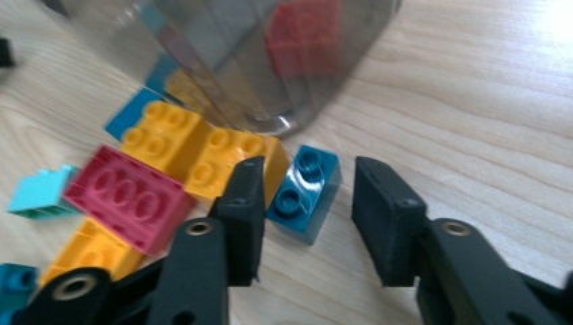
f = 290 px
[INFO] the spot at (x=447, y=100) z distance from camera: 12.7 centimetres
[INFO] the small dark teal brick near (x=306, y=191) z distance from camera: 9.7 centimetres
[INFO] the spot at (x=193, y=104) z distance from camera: 13.2 centimetres
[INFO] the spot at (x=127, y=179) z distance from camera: 14.4 centimetres
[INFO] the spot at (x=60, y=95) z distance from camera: 21.1 centimetres
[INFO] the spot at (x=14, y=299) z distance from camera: 12.9 centimetres
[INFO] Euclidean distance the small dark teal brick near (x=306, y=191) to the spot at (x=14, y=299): 14.0 centimetres
